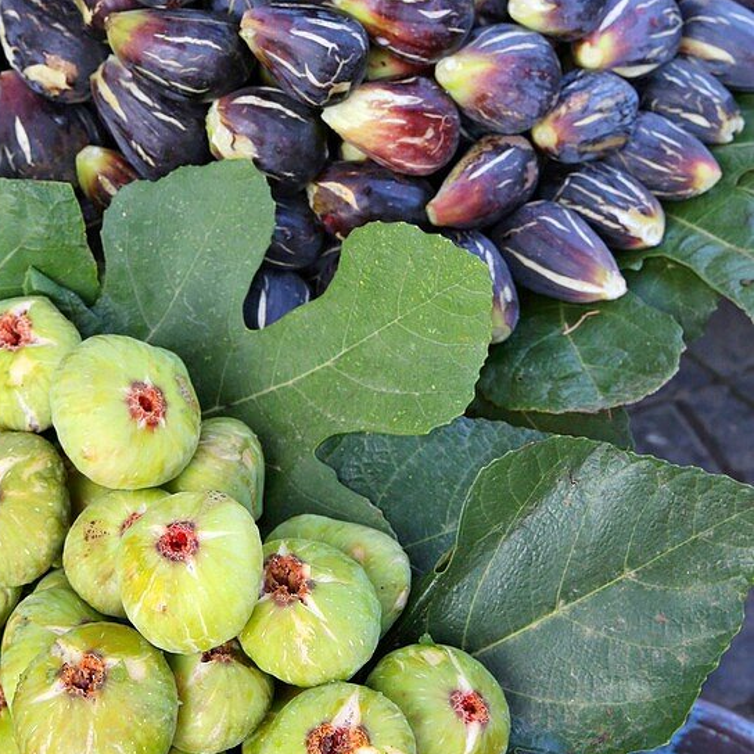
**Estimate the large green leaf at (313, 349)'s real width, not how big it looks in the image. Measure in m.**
0.138 metres

